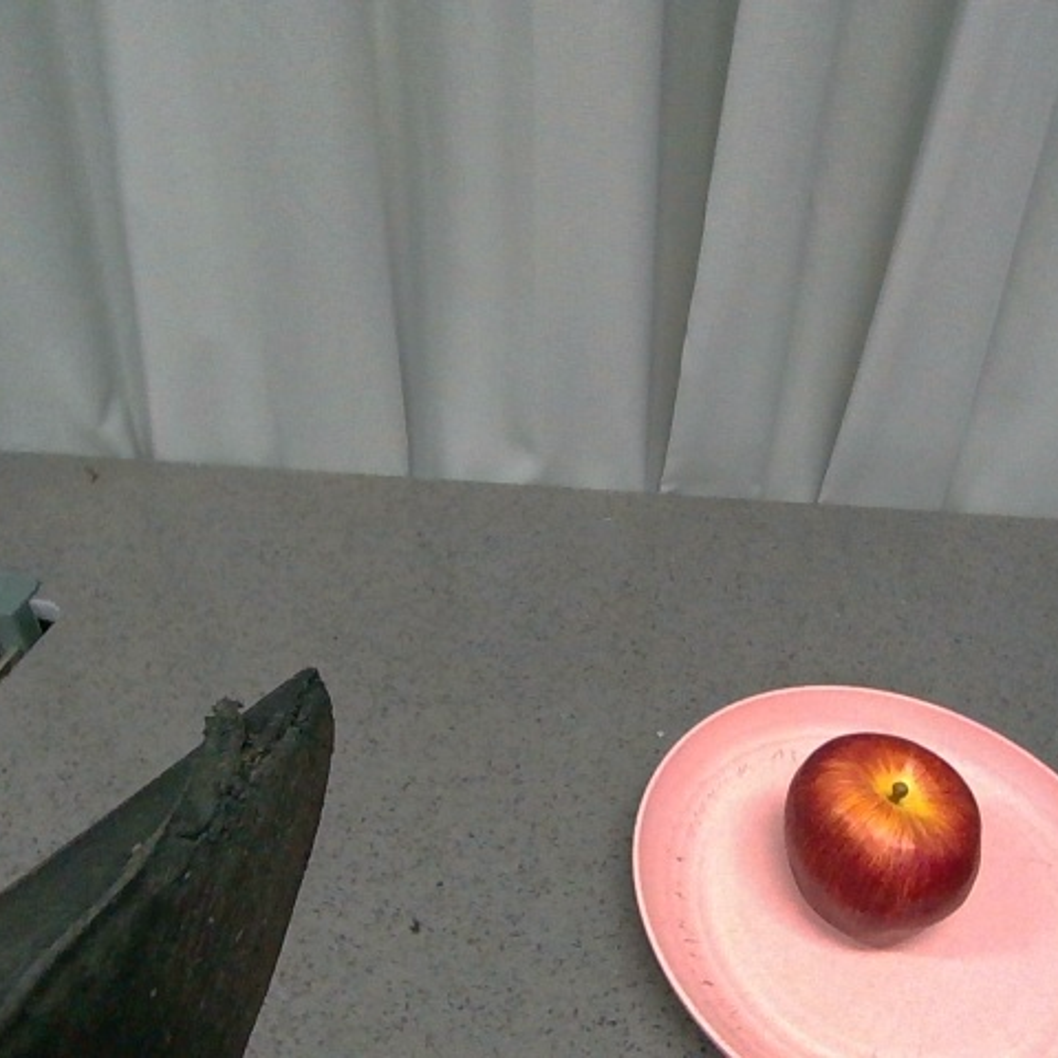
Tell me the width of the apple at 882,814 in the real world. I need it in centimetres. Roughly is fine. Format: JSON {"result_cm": 8}
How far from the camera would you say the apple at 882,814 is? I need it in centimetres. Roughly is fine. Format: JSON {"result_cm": 35}
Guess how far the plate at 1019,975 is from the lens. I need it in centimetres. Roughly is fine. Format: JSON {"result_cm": 36}
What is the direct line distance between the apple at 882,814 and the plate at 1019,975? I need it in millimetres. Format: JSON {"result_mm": 97}
